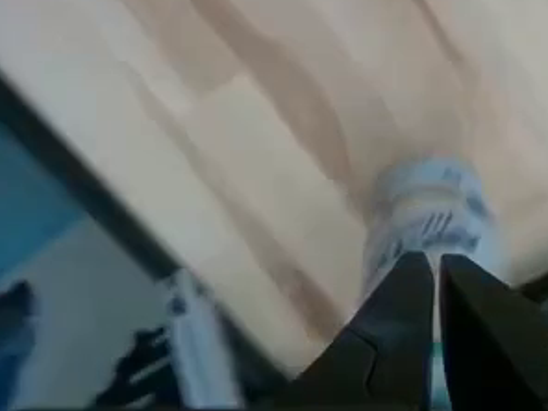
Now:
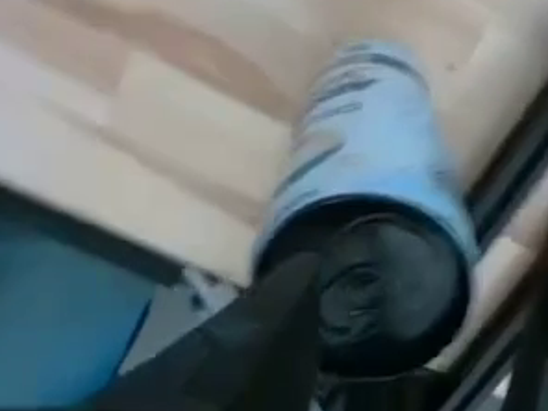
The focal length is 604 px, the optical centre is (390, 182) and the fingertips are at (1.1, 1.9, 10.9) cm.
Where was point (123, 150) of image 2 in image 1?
[179, 147]
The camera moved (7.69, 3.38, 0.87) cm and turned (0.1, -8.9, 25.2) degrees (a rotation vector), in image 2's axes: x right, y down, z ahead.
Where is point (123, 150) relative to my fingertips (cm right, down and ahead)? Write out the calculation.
Same point in image 1: (179, 147)
Lens distortion: small
Without the rotation = (179, 147) rotated by (-0.1, 8.9, -25.2) degrees = (282, 219)
Shift in x = 282 - 123 = 159 px
Pixels from centre = 282 - 390 = -108 px
Depth = (focal length · move right - pixels from centre · move ahead) / shift = (604 · 7.69 - (-108) · 0.87) / 159 = (4644.76 - (-93.96)) / 159 = 4738.72 / 159 = 29.8 cm
Right of the camera = (x - centre x) · depth / focal length = (123 - 390) · 29.8 / 604 = -13.2 cm
Down from the camera = (y - centre y) · depth / focal length = (150 - 182) · 29.8 / 604 = -1.6 cm
Offset = (right, down, depth) - fingertips = (-13.2, -1.6, 29.8) - (1.1, 1.9, 10.9) = (-14.3, -3.5, 18.9) cm
Between the fingers? no
